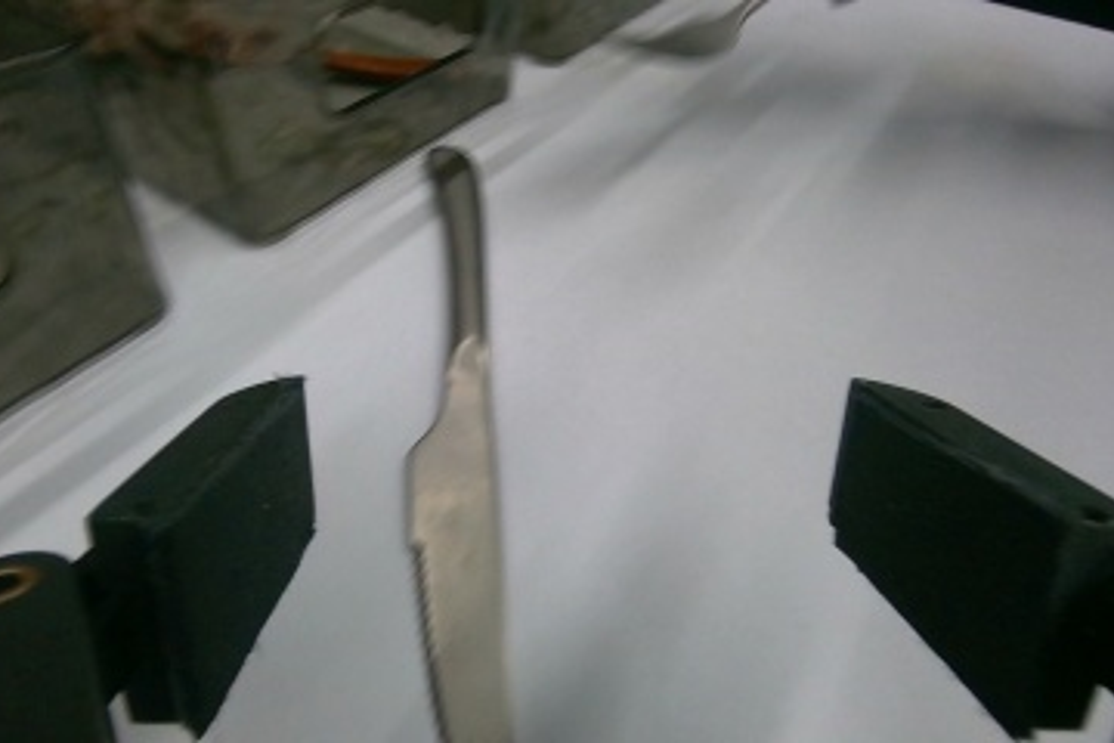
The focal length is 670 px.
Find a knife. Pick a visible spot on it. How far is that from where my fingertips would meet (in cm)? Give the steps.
Where the fingertips would meet: pixel (571, 416), depth ≈ 11.4 cm
Knife: pixel (459, 512), depth ≈ 15.9 cm
Ahead = object depth − fingertip depth = 15.9 − 11.4 = 4.5 cm
Right of the fingertips ≈ -2.2 cm
Down from the fingertips ≈ 2.6 cm
Total distance = √(ahead² + right² + down²) = √(4.5² + (-2.2)² + 2.6²) = 5.6 cm
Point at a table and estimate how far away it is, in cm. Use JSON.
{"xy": [787, 233], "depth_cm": 25.0}
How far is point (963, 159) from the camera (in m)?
0.30
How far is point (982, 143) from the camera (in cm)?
31.2
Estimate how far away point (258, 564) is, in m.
0.08
